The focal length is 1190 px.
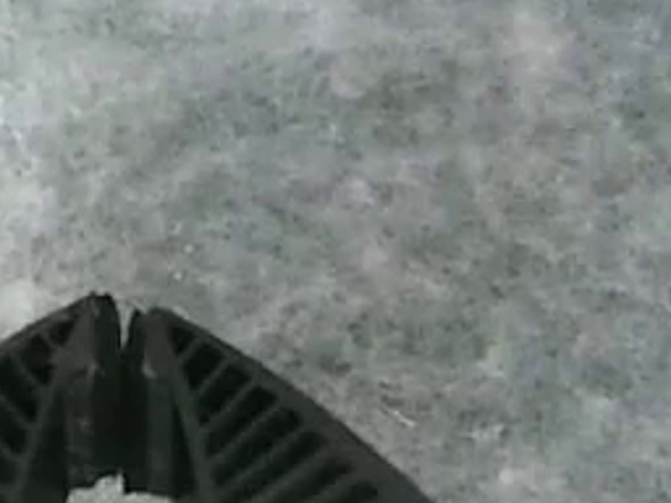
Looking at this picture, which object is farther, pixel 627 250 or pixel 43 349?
pixel 627 250

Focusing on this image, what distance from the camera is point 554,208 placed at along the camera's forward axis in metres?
0.147

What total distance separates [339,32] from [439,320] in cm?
3.7

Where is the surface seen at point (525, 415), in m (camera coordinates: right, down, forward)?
(0.022, 0.019, 0.150)

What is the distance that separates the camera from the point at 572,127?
0.145 metres

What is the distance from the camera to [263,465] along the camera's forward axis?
10.3 cm

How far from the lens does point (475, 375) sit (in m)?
0.148

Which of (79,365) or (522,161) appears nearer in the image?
(79,365)

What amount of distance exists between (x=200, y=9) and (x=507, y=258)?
47 millimetres

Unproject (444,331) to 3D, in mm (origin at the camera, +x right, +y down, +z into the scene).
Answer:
(13, 9, 147)

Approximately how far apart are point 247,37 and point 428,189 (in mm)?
28

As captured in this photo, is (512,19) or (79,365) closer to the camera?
(79,365)

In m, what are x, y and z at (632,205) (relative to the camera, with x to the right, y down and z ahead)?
(0.035, -0.006, 0.148)

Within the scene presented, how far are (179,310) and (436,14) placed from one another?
0.046m

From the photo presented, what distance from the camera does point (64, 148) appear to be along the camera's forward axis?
135 mm

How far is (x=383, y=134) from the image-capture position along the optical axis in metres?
0.141

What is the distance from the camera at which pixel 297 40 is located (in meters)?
0.137

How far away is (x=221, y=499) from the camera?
0.330 ft

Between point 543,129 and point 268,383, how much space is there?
5.2cm

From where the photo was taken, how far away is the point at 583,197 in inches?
5.78
